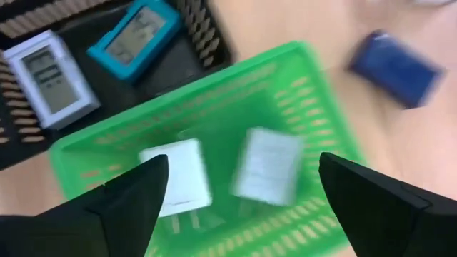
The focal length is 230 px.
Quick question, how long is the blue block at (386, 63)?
It's 6 cm long.

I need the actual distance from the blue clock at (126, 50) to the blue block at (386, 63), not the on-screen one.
About 20 cm apart.

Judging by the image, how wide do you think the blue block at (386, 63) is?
Best guess: 4 cm.

